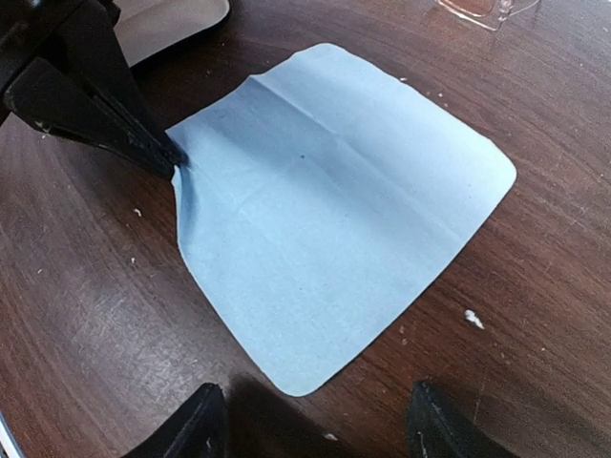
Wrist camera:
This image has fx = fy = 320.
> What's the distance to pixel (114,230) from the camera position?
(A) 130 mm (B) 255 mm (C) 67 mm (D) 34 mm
A
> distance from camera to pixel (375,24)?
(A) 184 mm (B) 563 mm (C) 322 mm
A
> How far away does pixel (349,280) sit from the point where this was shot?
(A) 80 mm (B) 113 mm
B
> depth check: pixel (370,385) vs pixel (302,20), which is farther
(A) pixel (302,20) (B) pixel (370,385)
A
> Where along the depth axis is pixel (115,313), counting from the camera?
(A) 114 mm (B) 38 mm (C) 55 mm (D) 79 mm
A
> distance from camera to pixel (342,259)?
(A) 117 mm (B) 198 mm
A
